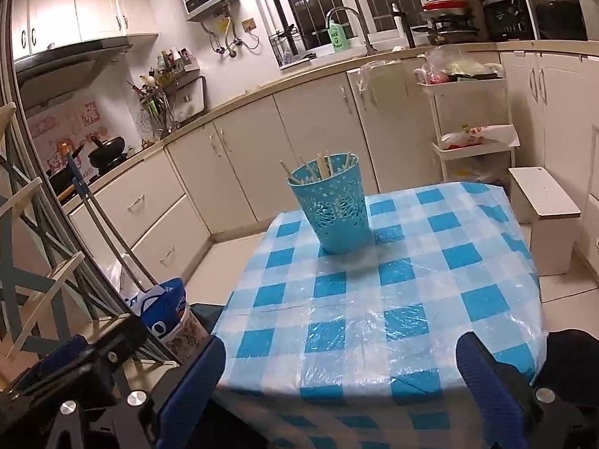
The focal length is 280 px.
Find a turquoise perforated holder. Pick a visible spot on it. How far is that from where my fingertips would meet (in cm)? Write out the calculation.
Where the fingertips would meet: at (343, 336), depth ≈ 12.9 cm
Turquoise perforated holder: at (334, 204), depth ≈ 47.4 cm
Forward = object depth − fingertip depth = 47.4 − 12.9 = 34.5 cm
Right of the fingertips ≈ -1.3 cm
Down from the fingertips ≈ -12.8 cm
Distance = √(forward² + right² + down²) = √(34.5² + (-1.3)² + (-12.8)²) = 36.8 cm
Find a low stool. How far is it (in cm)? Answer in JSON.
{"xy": [546, 212], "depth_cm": 70.2}
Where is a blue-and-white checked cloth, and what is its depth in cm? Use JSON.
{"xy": [385, 300], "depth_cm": 41.7}
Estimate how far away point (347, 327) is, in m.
0.395
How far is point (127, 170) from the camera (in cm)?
109.5
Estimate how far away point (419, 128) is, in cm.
121.4
